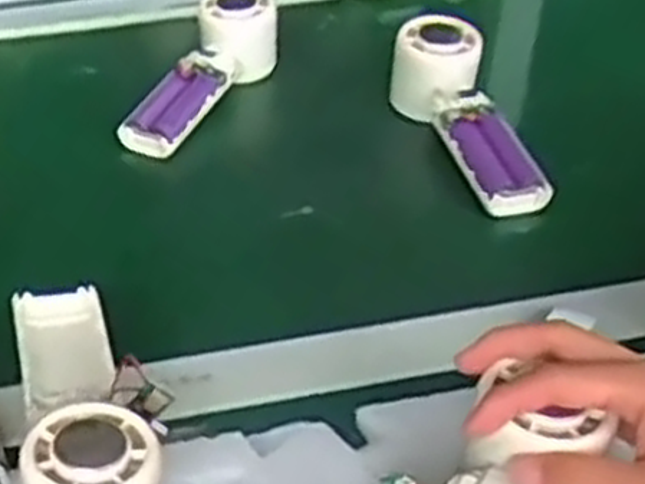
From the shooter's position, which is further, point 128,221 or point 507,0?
point 507,0

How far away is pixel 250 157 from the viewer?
2.415 ft

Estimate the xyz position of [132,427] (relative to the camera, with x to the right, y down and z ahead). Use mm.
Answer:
(-77, 76, 445)

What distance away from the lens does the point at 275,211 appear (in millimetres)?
680

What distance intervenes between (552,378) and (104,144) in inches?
14.36

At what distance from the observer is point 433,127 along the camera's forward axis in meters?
0.744

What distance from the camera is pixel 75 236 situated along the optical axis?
68.3cm

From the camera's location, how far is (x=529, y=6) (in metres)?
0.993

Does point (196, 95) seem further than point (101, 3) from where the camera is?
No

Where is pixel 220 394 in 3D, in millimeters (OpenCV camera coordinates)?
(-52, 77, 555)

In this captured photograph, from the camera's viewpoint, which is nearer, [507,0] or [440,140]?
[440,140]

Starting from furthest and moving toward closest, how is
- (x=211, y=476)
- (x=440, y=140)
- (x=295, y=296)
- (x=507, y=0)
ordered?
(x=507, y=0), (x=440, y=140), (x=295, y=296), (x=211, y=476)

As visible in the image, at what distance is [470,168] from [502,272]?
0.072m

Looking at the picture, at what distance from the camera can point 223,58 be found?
77.3 centimetres

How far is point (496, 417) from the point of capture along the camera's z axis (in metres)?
0.457

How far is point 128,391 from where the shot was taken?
501 mm

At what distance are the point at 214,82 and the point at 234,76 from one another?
0.027 metres

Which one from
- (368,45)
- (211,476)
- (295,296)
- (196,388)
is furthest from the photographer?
(368,45)

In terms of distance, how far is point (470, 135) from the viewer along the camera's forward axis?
70.8cm

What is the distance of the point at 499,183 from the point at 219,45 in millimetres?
219

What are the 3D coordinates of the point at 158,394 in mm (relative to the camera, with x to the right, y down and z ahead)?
(-75, 69, 497)

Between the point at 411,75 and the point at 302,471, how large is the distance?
1.115 feet

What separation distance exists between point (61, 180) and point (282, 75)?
0.681 feet
